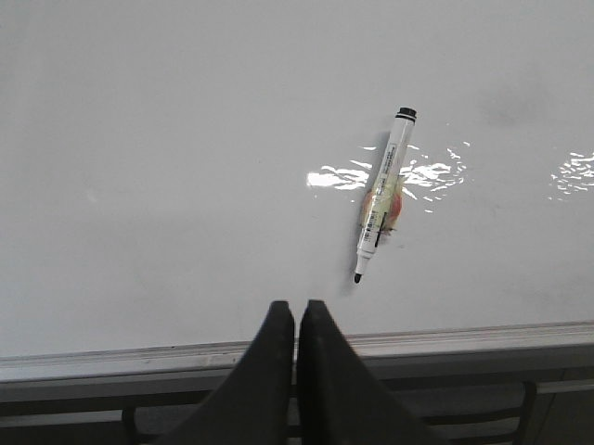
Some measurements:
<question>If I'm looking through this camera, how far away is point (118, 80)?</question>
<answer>355 millimeters, roughly.</answer>
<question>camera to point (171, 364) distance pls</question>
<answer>355 millimeters from the camera.</answer>
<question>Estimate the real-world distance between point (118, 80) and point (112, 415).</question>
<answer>Roughly 307 millimeters.</answer>
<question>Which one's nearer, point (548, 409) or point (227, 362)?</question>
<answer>I'd say point (227, 362).</answer>
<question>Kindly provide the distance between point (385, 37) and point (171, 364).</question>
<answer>304 millimeters or so.</answer>
